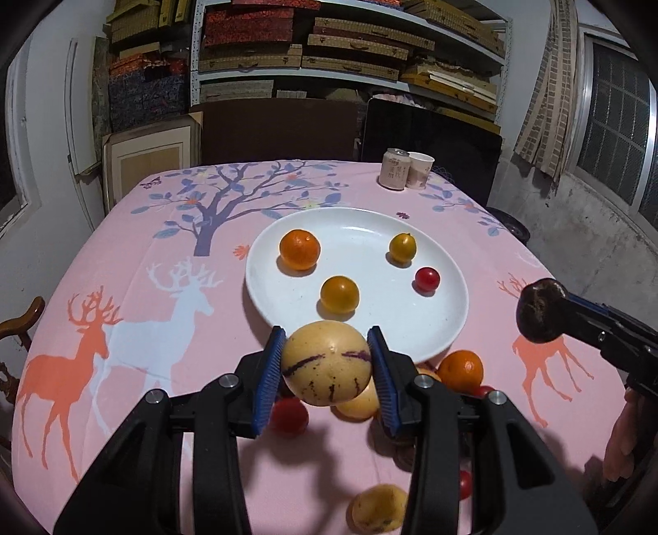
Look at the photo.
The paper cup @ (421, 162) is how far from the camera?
20.9 inches

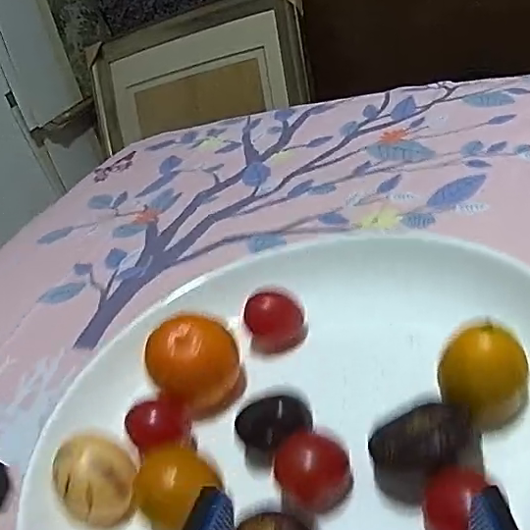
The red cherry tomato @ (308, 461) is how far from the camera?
8.8 inches

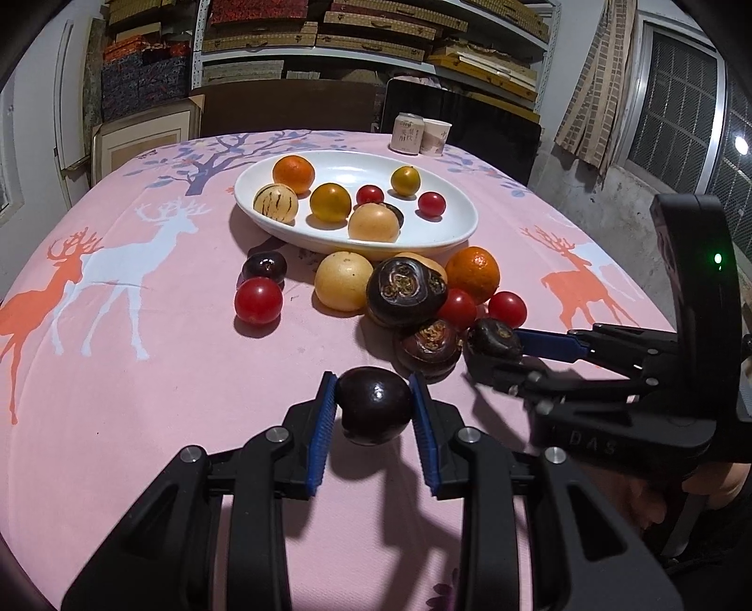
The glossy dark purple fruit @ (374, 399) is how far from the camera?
4.1 inches

